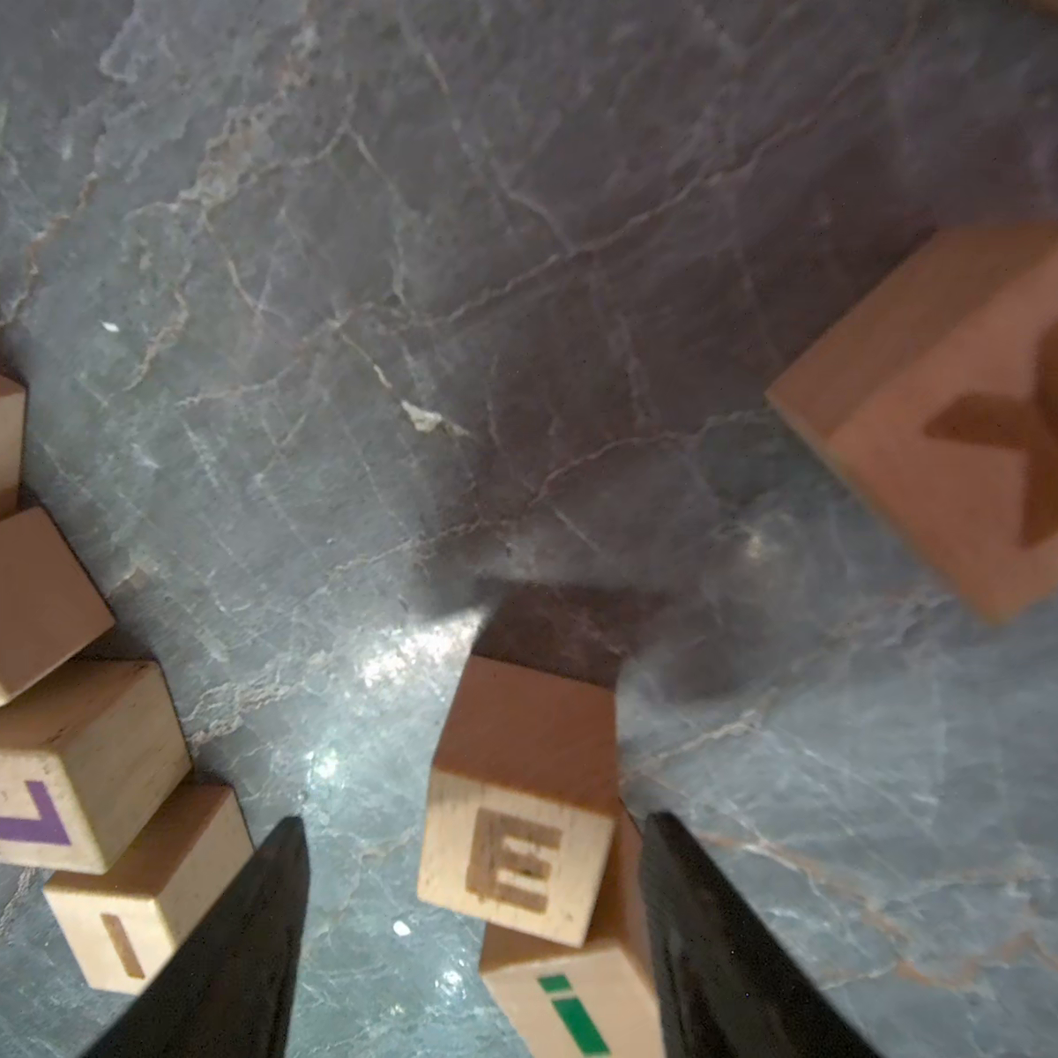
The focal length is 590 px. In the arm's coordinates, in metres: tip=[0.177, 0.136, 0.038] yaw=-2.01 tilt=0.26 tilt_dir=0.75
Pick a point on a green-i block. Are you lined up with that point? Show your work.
Green-i block: pixel (569, 1006)
Going straight down, the gripper lands at: (479, 839)
Error right in the image ≈ 0.017 m
Error up in the image ≈ -0.034 m
Image right, in the arm's axes = (cos(yaw), sin(yaw)) = (cos(-2.01), sin(-2.01)) = (-0.425, -0.905)
Image up, in the arm's axes = (-sin(yaw), cos(yaw)) = (0.905, -0.425)
Move = error right × image right + error up × image up = 0.017 × (-0.425, -0.905) + (-0.034) × (0.905, -0.425) = (-0.038, -0.001) m
New position = tip + move = (0.177, 0.136) + (-0.038, -0.001) = (0.139, 0.135) m
Length of the move = √((-0.038)² + (-0.001)²) = 0.038 m
Lined up (within 0.02 m)? 0.038 ≥ 0.02, so no
